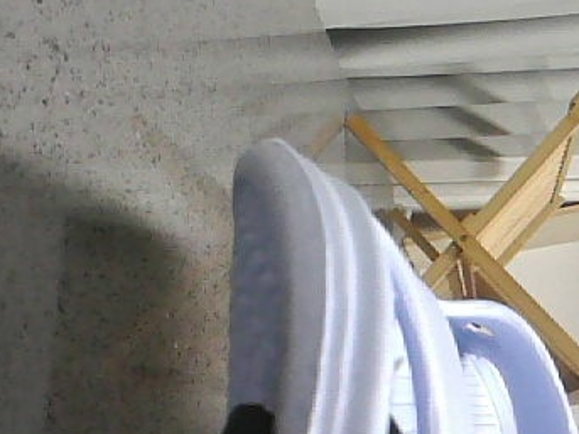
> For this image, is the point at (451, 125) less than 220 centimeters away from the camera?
yes
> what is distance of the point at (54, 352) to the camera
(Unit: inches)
12.1
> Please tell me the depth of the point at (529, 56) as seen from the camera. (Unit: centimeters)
97.3
